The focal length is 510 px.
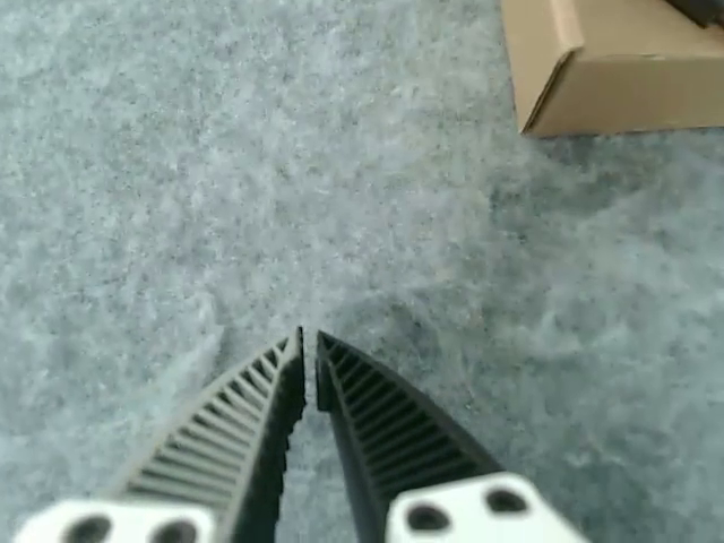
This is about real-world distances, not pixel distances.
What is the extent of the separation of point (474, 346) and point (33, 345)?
0.421 feet

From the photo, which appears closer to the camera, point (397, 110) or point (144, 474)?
point (144, 474)

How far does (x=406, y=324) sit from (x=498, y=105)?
72 mm

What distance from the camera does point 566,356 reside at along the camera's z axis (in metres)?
0.139

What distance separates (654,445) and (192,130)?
0.160 meters

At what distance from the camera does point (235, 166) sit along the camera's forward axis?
0.516ft

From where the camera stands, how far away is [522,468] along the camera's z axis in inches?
5.31

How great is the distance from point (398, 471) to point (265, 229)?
89 mm

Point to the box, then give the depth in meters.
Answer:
(600, 79), 0.127 meters

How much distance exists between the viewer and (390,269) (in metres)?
0.147

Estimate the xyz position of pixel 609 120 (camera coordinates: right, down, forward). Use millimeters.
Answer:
(70, -44, 144)

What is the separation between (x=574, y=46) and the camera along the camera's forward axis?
118mm

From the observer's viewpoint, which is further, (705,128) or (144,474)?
(705,128)

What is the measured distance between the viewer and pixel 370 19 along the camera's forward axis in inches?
6.48

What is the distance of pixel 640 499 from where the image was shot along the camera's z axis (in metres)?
0.131

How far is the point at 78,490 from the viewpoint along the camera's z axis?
0.141 m

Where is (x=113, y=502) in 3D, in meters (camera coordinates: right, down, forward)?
(-0.035, 0.032, 0.073)
